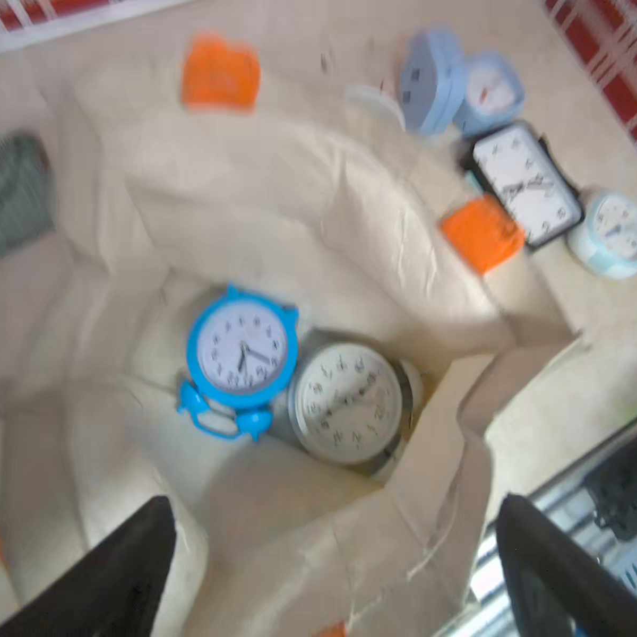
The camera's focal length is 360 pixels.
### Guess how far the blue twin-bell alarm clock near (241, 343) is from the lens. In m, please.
Estimated at 0.356 m.

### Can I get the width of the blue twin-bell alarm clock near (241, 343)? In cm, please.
About 10.2 cm, judging by the image.

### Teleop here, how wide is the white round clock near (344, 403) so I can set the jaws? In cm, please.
Close to 10.9 cm.

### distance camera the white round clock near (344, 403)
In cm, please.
Close to 34.6 cm.

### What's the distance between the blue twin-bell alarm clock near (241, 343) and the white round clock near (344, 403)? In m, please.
~0.116 m

